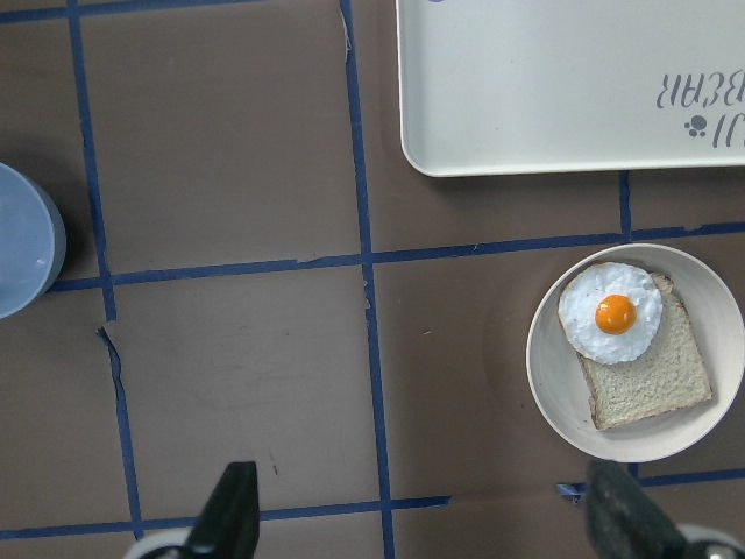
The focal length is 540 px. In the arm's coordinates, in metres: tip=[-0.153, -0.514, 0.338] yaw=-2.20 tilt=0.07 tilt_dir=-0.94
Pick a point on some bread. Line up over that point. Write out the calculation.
Bread: at (666, 381)
Going straight down, the gripper lands at: (385, 325)
Error right in the picture ≈ 0.253 m
Error up in the picture ≈ -0.054 m
Picture right, in the arm's axes = (cos(yaw), sin(yaw)) = (cos(-2.20), sin(-2.20)) = (-0.589, -0.808)
Picture up, in the arm's axes = (-sin(yaw), cos(yaw)) = (0.808, -0.589)
Move = error right * picture right + error up * picture up = 0.253 * (-0.589, -0.808) + (-0.054) * (0.808, -0.589) = (-0.193, -0.173) m
Target = tip + move = (-0.153, -0.514) + (-0.193, -0.173) = (-0.346, -0.687) m
Length of the move = sqrt((-0.193)^2 + (-0.173)^2) = 0.259 m
Already lined up (within 0.02 m)? 0.259 >= 0.02, so no
